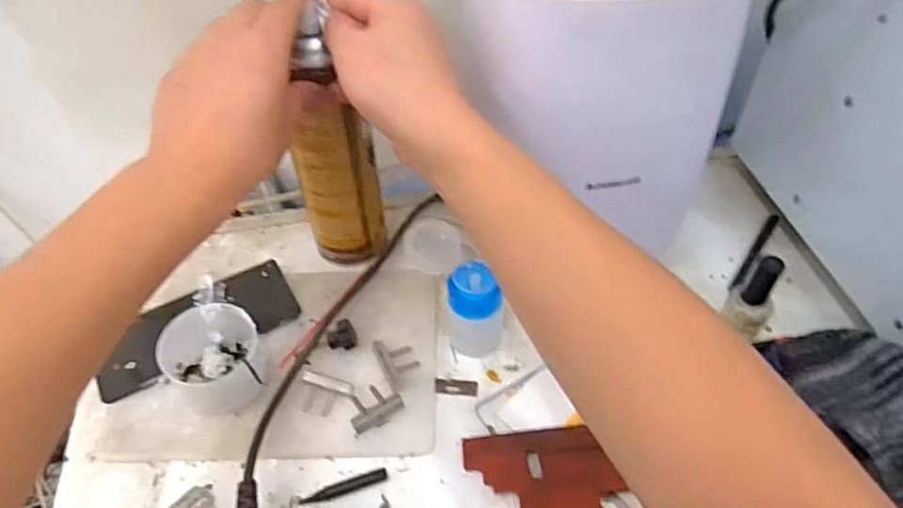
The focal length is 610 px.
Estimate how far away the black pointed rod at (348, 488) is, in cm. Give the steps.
Opposite edges: (299, 504), (386, 472)
Physical size ≈ 6.2 cm
Size in the image = √((386 - 299)² + (504 - 472)²) = 93 px
Depth = focal length × physical size / size in the image = 610 × 6.2 / 93 = 40.7 cm
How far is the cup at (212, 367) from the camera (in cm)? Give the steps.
Opposite edges: (214, 302), (214, 415)
Physical size ≈ 8.2 cm
Size in the image = 415 - 302 = 113 px
Depth = focal length × physical size / size in the image = 610 × 8.2 / 113 = 44.3 cm
